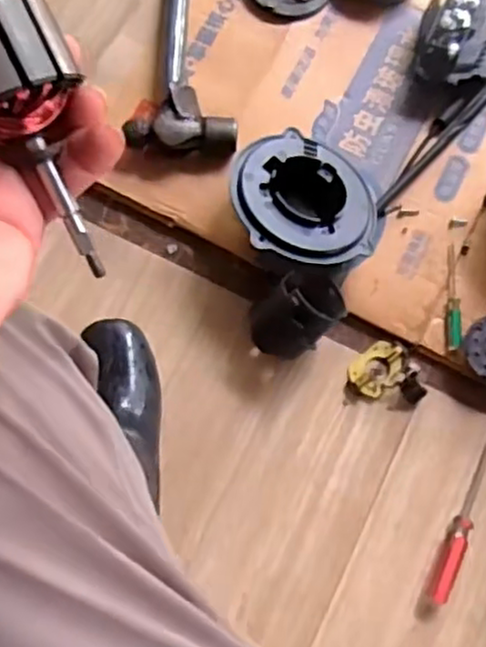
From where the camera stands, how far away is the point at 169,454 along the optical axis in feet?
2.42

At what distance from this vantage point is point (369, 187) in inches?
30.02

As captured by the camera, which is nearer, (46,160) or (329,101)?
(46,160)

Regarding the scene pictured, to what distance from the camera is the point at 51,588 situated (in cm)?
28.3

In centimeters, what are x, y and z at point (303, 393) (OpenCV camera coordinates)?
(6.4, 7.4, 74.0)

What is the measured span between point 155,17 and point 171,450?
505 mm

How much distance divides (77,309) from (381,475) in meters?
0.37

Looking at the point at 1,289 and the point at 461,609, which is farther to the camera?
the point at 461,609

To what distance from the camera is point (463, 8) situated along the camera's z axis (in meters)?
0.74

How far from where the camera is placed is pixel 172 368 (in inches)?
29.78

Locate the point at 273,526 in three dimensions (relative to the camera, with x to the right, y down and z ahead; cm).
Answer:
(3.1, 20.5, 71.8)

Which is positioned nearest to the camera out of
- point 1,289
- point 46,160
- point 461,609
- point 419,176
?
point 1,289

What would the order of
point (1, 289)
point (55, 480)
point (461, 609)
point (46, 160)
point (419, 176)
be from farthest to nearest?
point (419, 176) → point (461, 609) → point (55, 480) → point (46, 160) → point (1, 289)

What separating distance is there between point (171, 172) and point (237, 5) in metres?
0.23

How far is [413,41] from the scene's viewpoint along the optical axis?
2.667ft

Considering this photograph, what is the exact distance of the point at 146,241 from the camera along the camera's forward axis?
2.577 ft

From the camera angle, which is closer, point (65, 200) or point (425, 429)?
point (65, 200)

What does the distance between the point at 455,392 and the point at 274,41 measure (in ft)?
1.47

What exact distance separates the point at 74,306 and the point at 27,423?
497mm

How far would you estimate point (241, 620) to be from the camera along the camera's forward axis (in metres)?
0.70

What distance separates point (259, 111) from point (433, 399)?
370 mm

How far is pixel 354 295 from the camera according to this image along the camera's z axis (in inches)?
29.29

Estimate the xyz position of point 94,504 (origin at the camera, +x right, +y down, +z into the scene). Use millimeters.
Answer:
(-64, 78, 309)
